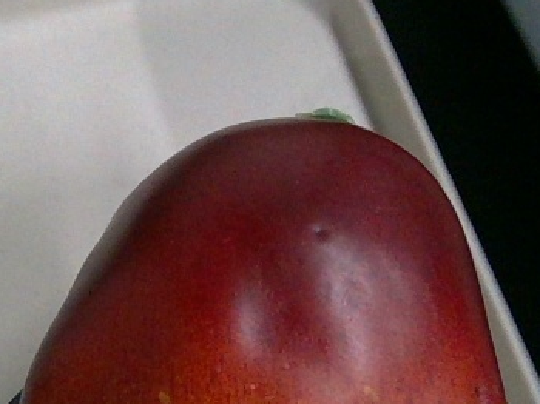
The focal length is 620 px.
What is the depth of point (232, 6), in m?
0.189
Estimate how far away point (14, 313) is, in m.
0.156
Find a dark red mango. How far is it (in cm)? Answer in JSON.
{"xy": [267, 383], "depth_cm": 6.4}
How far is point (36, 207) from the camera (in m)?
0.167
